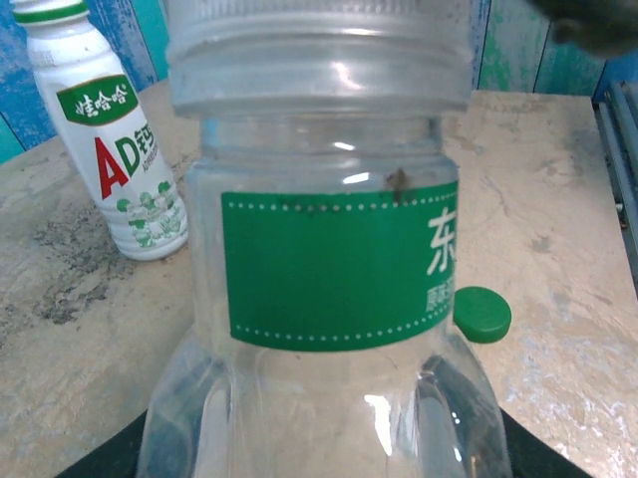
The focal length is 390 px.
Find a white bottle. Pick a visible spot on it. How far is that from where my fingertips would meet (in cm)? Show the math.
Where the fingertips would meet: pixel (323, 374), depth: about 9.5 cm
White bottle: pixel (87, 92), depth: about 24.3 cm
Ahead = object depth - fingertip depth = 24.3 - 9.5 = 14.8 cm
Right of the fingertips: about -14.8 cm
Down from the fingertips: about -12.6 cm
Straight-line distance = sqrt(ahead^2 + right^2 + down^2) = sqrt(14.8^2 + (-14.8)^2 + (-12.6)^2) = 24.4 cm
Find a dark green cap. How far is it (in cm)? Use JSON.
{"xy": [481, 313], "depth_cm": 24.9}
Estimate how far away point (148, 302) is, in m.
0.298
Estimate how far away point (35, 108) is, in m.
0.555
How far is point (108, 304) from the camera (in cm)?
29.9
